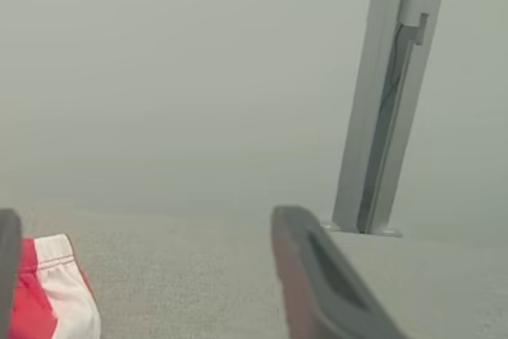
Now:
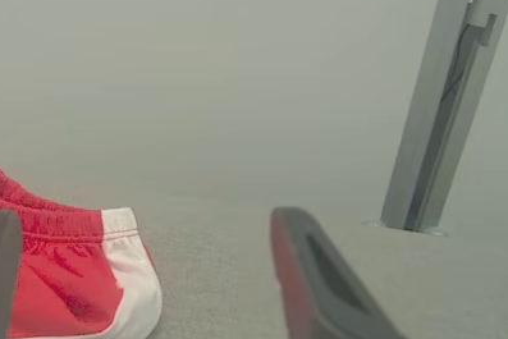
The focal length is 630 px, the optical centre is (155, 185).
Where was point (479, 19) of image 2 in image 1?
[411, 19]
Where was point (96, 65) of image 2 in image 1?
[40, 85]
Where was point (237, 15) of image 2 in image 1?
[177, 28]
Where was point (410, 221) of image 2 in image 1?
[361, 224]
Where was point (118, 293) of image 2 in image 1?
[52, 324]
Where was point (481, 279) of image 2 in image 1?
[423, 278]
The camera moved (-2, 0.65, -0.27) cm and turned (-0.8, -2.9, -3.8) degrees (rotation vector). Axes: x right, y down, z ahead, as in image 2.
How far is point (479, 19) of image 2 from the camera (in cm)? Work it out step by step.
Match in image 1: (411, 19)
Lens distortion: small
Corrected for the turn = (411, 19) rotated by (0.8, 2.9, 3.8) degrees = (461, 25)
Parallax in x = 461 - 479 = -18 px
Pixels from centre = 461 - 155 = 306 px
Depth = (focal length * move right - pixels from centre * move ahead) / parallax = (630 * (-2) - 306 * (-0.27)) / (-18) = (-1260 - (-82.62)) / (-18) = -1177.38 / (-18) = 65.4 cm
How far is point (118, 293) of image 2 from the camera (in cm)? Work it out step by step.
Match in image 1: (52, 324)
Lens distortion: small
Corrected for the turn = (52, 324) rotated by (0.8, 2.9, 3.8) degrees = (76, 308)
Parallax in x = 76 - 118 = -42 px
Pixels from centre = 76 - 155 = -79 px
Depth = (focal length * move right - pixels from centre * move ahead) / parallax = (630 * (-2) - (-79) * (-0.27)) / (-42) = (-1260 - 21.33) / (-42) = -1281.33 / (-42) = 30.5 cm
